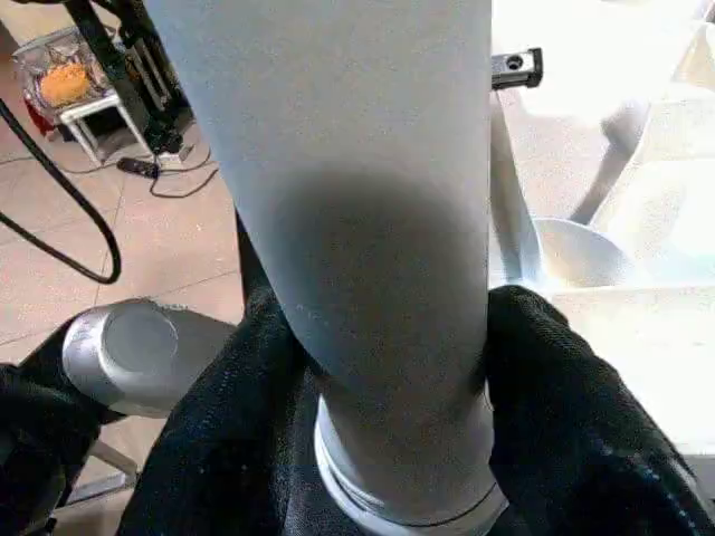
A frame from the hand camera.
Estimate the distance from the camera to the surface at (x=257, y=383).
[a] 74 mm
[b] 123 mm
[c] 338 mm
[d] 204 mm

[a]

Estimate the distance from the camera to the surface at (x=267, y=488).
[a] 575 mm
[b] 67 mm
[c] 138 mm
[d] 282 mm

[b]

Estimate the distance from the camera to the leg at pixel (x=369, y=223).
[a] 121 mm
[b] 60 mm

[b]

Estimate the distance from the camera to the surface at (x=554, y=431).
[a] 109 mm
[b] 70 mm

[b]

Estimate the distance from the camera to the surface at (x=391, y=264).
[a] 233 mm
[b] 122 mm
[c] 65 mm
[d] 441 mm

[c]

